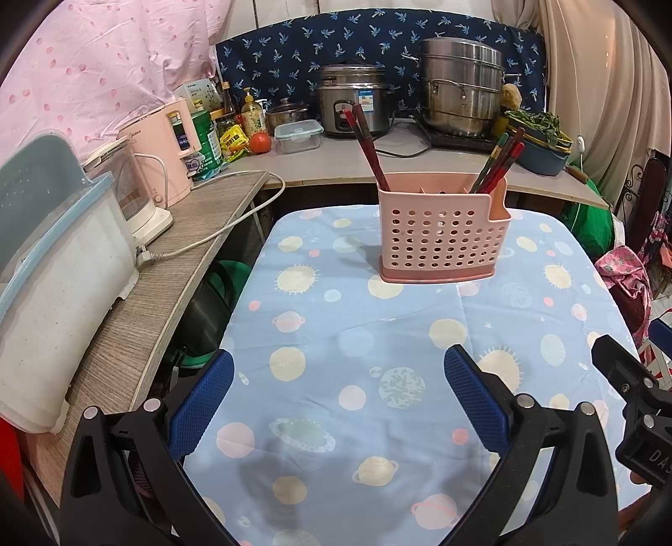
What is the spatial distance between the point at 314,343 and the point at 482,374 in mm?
253

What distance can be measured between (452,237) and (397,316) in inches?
4.90

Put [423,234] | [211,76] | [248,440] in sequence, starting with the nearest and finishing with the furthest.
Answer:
[248,440] < [423,234] < [211,76]

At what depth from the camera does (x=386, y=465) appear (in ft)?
0.654

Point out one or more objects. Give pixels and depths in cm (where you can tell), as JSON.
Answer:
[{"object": "trailing cord", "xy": [218, 231]}, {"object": "pink holder", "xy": [441, 240], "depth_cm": 31.0}]

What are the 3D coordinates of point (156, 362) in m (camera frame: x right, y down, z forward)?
(-0.218, 0.109, 0.242)

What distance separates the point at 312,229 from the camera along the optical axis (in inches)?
19.44

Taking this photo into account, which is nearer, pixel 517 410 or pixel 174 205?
pixel 517 410

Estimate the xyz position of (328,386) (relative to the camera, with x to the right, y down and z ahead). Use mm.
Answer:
(-10, 129, 271)

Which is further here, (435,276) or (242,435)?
(435,276)

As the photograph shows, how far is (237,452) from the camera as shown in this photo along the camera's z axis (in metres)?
0.217

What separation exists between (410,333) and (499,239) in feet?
0.600

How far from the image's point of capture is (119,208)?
28.1 centimetres

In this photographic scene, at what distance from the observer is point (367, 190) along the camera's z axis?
0.594m

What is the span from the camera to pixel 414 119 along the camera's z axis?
91.7 cm

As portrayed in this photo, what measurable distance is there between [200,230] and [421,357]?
41.0 centimetres

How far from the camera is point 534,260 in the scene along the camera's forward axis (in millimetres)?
361

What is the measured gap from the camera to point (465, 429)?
21.1 centimetres
